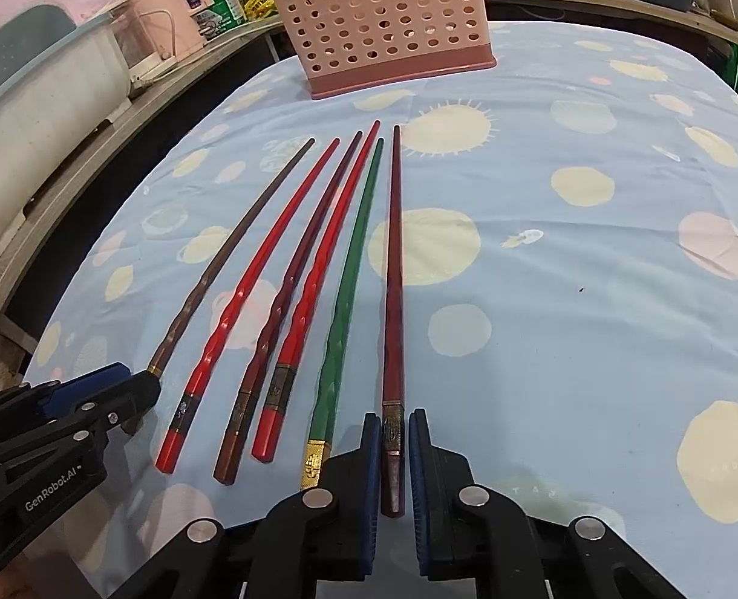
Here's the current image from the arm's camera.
Could you check which is nearer to the camera, pixel column 416, row 152 or pixel column 577, row 275? Tell me briefly.
Looks like pixel column 577, row 275.

Estimate the distance that separates pixel column 478, row 443 and the dark maroon chopstick located at column 392, row 302. (Unit: millimeters) No need to be exact. Tell me briefly.
Around 69 millimetres, point to point.

Depth of the dark maroon chopstick located at column 392, row 302 from the viewer (millimeters)? No need to be exact. Tell me briefly.
The dark maroon chopstick located at column 392, row 302 sits about 158 millimetres away.

depth from camera for pixel column 544, row 199
(Unit: millimeters) No need to be exact. Tell me briefly.
171 millimetres, roughly.

Check: pixel column 89, row 411 nearer than 50 millimetres to camera? (yes/no)
no

Please determine how far apart pixel column 677, row 493 and pixel column 313, row 277 are. (Unit: millimeters) No need to be exact. Tell me briefly.
Approximately 178 millimetres.

camera to pixel column 677, row 493 distance pls
(Unit: millimeters) No need to be exact. Tell me briefly.
It's about 79 millimetres away.

